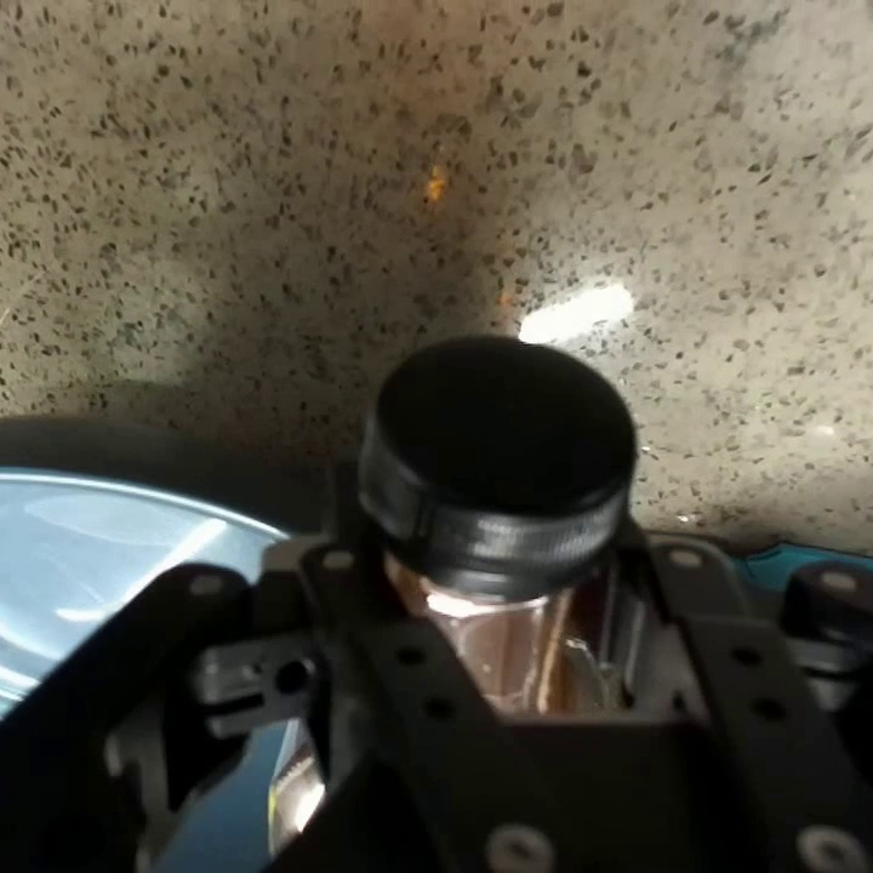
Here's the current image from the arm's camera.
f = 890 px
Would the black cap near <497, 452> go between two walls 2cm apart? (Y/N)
N
